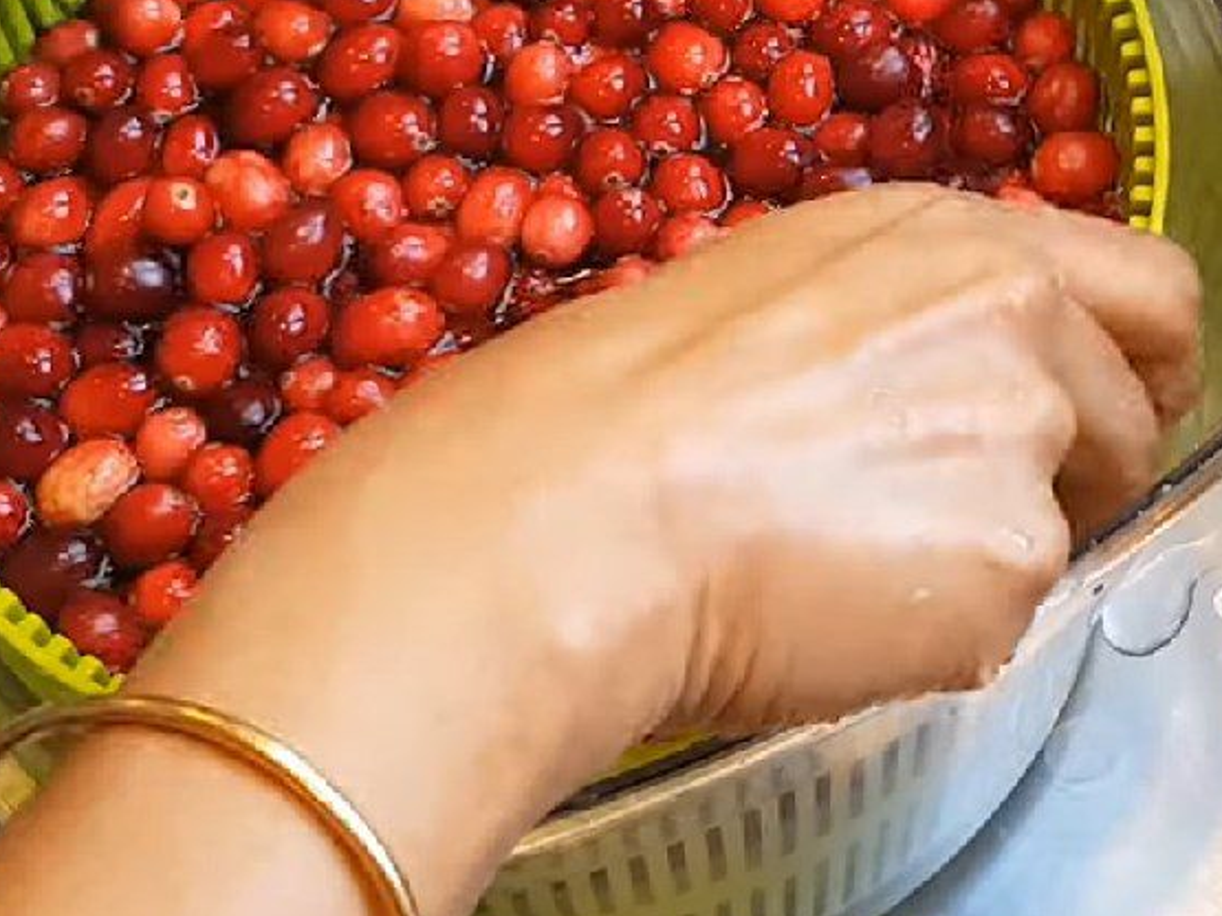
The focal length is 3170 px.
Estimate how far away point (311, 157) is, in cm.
55.0
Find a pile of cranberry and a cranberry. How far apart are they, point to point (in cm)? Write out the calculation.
Pile of cranberry: at (432, 139), depth ~ 55.3 cm
Cranberry: at (388, 326), depth ~ 52.6 cm
Difference across the image ~ 3.2 cm
Depth difference = 55.3 - 52.6 = 2.7 cm
Total distance = sqrt(difference across the image**2 + depth difference**2) = sqrt(3.2**2 + 2.7**2) = 4.2 cm
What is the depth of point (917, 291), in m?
0.388
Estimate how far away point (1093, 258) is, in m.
0.400
